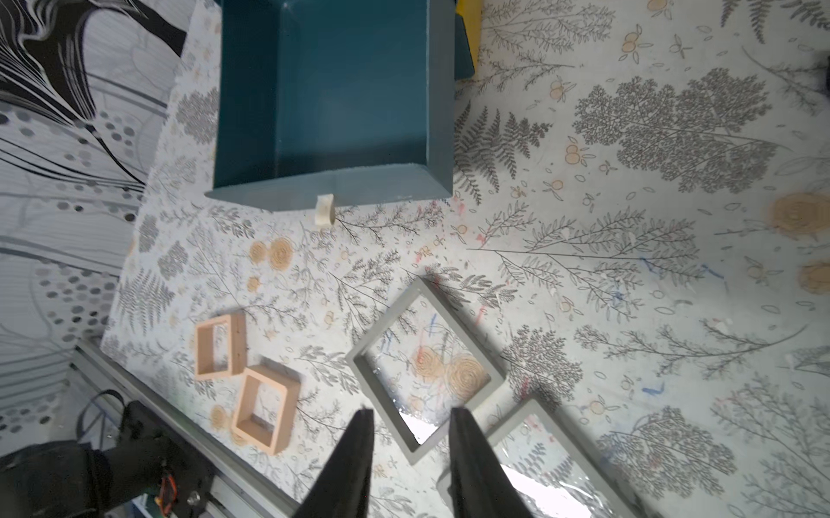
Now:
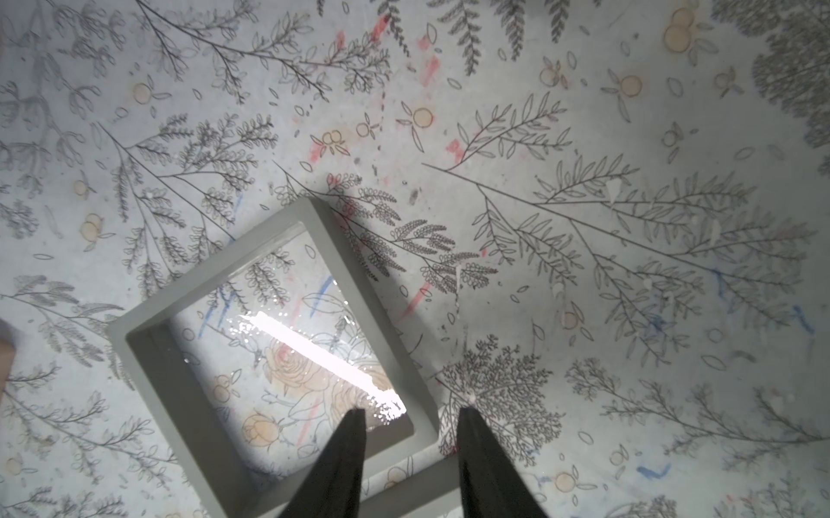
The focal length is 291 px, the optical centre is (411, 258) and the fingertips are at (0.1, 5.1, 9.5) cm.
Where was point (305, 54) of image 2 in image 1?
[406, 219]
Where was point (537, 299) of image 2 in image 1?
[543, 299]
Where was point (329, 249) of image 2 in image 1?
[432, 298]
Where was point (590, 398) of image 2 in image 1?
[594, 349]
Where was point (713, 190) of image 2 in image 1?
[621, 218]
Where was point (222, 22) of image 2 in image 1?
[372, 217]
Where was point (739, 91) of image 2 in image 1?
[615, 169]
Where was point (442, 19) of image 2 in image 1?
[460, 187]
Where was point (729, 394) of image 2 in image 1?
[684, 328]
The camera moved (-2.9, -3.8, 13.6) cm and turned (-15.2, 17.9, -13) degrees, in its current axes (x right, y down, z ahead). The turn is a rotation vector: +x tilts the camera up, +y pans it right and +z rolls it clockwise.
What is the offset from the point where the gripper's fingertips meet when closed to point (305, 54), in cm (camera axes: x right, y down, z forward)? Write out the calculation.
Same point in image 1: (406, 219)
Lens distortion: small, but non-square pixels can throw off triangulation
Estimated depth ≈ 13.1 cm
Right of the camera ≈ -4.8 cm
Down from the camera ≈ -8.6 cm
Offset = (right, down, depth) - fingertips = (-4.8, -8.6, 13.1) - (0.1, 5.1, 9.5) = (-4.9, -13.7, 3.6) cm
Between the fingers? no
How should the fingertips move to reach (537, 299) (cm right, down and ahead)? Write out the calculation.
Same point in image 1: (543, 299)
Lens distortion: small
With the camera's turn undone = (543, 299) rotated by (15.2, -17.9, 13) degrees = (441, 238)
Parallax in x = 441 - 537 = -96 px
Pixels from centre = 441 - 411 = 30 px
Depth = (focal length · move right - pixels from centre · move ahead) / parallax = (291 · (-2.9) - 30 · 13.6) / (-96) = (-843.9 - 408) / (-96) = -1251.9 / (-96) = 13.0 cm
Right of the camera = (x - centre x) · depth / focal length = (537 - 411) · 13.0 / 291 = 5.6 cm
Down from the camera = (y - centre y) · depth / focal length = (299 - 258) · 13.0 / 291 = 1.8 cm
Offset = (right, down, depth) - fingertips = (5.6, 1.8, 13.0) - (0.1, 5.1, 9.5) = (5.5, -3.3, 3.5) cm
Between the fingers? no
